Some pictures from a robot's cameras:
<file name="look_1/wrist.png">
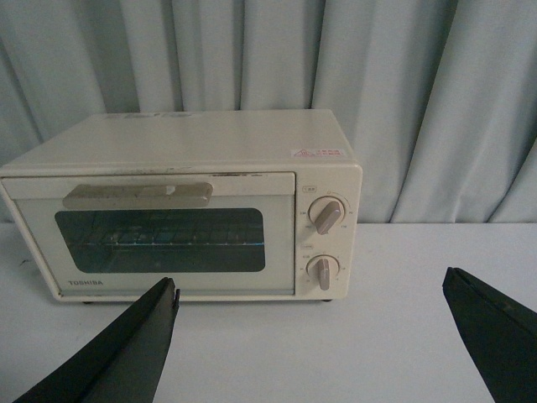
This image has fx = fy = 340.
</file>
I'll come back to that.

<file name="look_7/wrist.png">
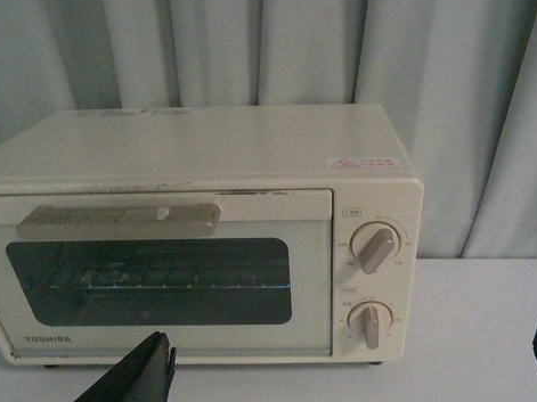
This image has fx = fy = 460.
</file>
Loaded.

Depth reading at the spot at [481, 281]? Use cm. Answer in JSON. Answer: {"estimate_cm": 51.1}
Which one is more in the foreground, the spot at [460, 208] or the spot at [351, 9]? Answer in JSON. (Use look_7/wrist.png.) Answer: {"estimate": "spot at [351, 9]"}
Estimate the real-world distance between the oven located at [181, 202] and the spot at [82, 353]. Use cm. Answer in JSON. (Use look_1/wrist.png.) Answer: {"estimate_cm": 22.9}
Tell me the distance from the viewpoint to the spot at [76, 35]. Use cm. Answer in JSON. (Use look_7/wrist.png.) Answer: {"estimate_cm": 47.6}
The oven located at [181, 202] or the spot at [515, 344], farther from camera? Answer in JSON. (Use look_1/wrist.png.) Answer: {"estimate": "oven located at [181, 202]"}
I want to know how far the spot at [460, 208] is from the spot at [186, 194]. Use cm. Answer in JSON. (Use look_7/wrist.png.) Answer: {"estimate_cm": 35.0}
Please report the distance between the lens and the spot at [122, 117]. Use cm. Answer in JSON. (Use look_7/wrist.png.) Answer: {"estimate_cm": 45.9}
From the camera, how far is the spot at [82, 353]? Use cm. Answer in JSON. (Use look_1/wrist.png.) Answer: {"estimate_cm": 6.9}
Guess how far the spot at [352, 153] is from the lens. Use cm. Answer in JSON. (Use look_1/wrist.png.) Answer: {"estimate_cm": 32.5}
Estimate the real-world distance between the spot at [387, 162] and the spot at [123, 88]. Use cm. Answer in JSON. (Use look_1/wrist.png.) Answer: {"estimate_cm": 40.2}
